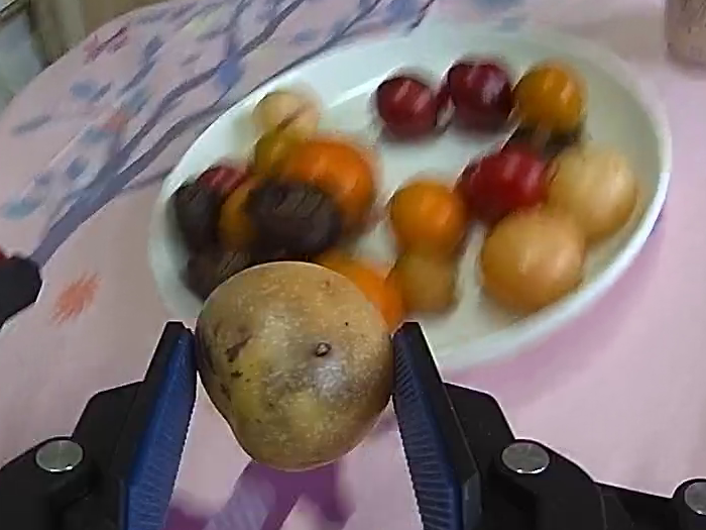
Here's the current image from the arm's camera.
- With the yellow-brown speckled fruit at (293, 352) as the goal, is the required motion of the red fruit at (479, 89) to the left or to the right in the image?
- Left
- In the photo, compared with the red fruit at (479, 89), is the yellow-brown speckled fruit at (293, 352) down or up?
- Down
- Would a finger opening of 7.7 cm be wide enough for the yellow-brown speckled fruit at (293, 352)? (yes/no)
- Yes
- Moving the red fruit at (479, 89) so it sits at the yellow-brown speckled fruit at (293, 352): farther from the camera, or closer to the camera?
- Closer
